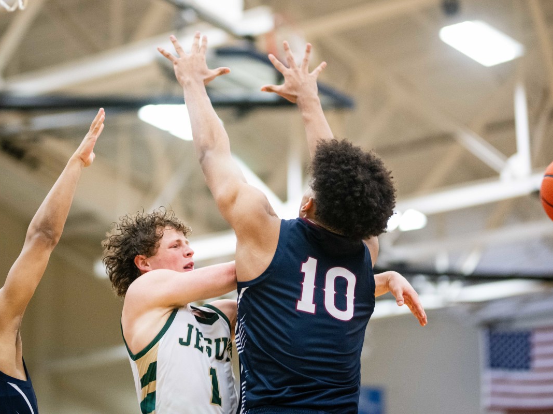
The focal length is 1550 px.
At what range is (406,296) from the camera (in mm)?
6381

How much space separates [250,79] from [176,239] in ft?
33.8

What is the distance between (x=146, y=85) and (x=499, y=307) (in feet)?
51.7

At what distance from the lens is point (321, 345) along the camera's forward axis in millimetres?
5866

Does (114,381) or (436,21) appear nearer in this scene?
(436,21)

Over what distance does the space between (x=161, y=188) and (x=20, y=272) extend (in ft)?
60.5

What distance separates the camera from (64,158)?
2831 centimetres

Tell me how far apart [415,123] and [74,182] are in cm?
2313

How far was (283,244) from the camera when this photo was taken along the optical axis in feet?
19.6

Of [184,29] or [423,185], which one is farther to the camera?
[423,185]

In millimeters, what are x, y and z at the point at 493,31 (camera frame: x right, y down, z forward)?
(2607, -2117, 18664)

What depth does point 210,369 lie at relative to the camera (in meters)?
6.36

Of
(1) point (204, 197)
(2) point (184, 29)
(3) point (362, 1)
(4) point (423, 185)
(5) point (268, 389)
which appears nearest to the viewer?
(5) point (268, 389)

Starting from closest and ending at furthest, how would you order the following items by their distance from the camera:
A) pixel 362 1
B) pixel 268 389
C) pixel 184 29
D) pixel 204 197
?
pixel 268 389 < pixel 184 29 < pixel 362 1 < pixel 204 197

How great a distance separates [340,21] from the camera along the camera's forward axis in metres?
19.8

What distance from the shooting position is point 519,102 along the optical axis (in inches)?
797

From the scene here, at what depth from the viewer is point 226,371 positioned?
6.54m

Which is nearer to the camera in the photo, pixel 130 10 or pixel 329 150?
pixel 329 150

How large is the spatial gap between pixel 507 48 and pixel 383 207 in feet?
45.0

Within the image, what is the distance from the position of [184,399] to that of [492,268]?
30489 millimetres

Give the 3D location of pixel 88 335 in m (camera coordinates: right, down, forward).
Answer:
(-4.36, 2.98, 36.04)

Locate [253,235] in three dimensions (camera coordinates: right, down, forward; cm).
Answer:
(-9, 11, 592)

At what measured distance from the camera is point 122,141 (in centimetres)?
2699
